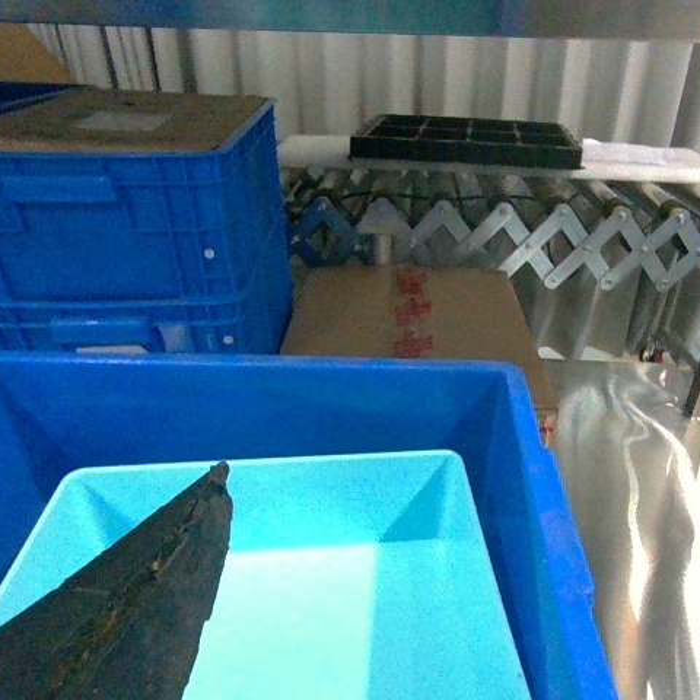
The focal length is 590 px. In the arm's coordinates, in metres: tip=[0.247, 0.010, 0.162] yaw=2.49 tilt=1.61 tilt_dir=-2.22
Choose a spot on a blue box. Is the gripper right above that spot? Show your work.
Blue box: at (323, 582)
Spot straight below the gripper: below the image
Offset right in the image ≈ -0.089 m
Offset up in the image ≈ 0.269 m
Image right, in the arm's axes = (cos(yaw), sin(yaw)) = (cos(2.49), sin(2.49)) = (-0.795, 0.606)
Image up, in the arm's axes = (-sin(yaw), cos(yaw)) = (-0.606, -0.795)
Move = offset right × image right + offset up × image up = -0.089 × (-0.795, 0.606) + 0.269 × (-0.606, -0.795) = (-0.092, -0.268) m
Goal = tip + move = (0.247, 0.010) + (-0.092, -0.268) = (0.155, -0.258) m
Length of the move = √((-0.092)² + (-0.268)²) = 0.283 m
Lined up (within 0.02 m)? 0.283 ≥ 0.02, so no
